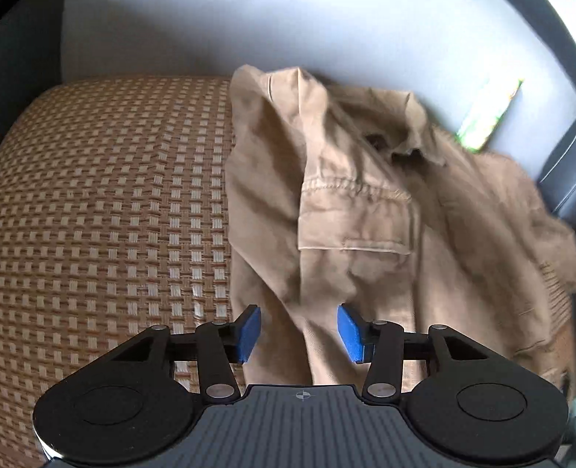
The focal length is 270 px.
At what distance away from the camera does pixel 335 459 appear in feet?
0.130

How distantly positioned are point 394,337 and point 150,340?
84mm

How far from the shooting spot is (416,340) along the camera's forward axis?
83 mm

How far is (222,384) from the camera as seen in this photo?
61 mm

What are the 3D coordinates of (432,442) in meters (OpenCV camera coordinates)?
(0.031, 0.045, 0.040)

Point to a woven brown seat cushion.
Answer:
(105, 216)

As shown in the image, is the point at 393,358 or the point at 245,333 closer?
the point at 393,358

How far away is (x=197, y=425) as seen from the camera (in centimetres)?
4.6

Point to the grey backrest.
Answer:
(252,33)

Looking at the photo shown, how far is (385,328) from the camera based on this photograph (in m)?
0.092

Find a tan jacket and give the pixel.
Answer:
[363, 224]

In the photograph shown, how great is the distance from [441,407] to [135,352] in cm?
8.7

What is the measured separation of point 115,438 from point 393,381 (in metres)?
0.070

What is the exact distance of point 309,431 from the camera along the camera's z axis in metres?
0.046

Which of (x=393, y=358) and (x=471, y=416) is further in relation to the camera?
(x=393, y=358)

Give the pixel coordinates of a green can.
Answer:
[488, 117]

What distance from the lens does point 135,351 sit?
0.233ft

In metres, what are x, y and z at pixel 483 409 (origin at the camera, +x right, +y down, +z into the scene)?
(0.047, 0.042, 0.043)

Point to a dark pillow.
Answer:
(565, 168)

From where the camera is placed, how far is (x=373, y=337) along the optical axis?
0.302ft

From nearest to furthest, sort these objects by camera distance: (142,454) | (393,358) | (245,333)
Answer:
(142,454) → (393,358) → (245,333)
